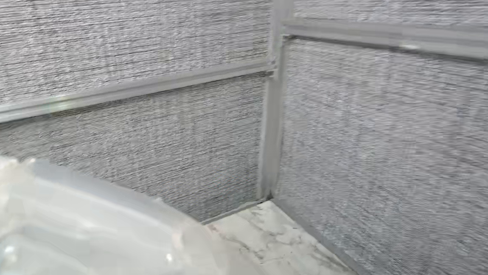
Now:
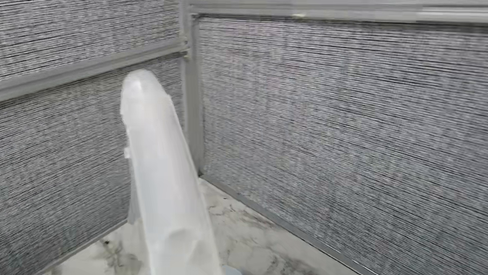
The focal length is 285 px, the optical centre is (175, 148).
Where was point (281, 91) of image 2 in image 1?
[377, 125]
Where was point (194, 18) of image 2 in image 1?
[286, 38]
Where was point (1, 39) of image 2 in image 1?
[107, 50]
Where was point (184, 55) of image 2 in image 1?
[270, 74]
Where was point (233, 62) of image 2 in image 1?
[323, 87]
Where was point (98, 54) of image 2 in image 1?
[185, 68]
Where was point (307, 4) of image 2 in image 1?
[423, 36]
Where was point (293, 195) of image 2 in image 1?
[377, 242]
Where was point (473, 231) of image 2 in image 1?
out of view
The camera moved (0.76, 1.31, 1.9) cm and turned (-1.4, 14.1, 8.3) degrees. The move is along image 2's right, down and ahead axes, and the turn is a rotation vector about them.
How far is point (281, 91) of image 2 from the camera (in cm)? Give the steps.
Same point in image 1: (377, 125)
Lens distortion: small
With the camera's turn undone = (377, 125) rotated by (1.4, -14.1, -8.3) degrees = (281, 100)
Disparity in y = 100 - 91 = 9 px, too small to triangulate
Depth by eye: about 62.4 cm
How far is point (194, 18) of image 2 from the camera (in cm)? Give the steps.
Same point in image 1: (286, 38)
Lens distortion: small, but non-square pixels can throw off triangulation
Depth by eye: about 74.5 cm
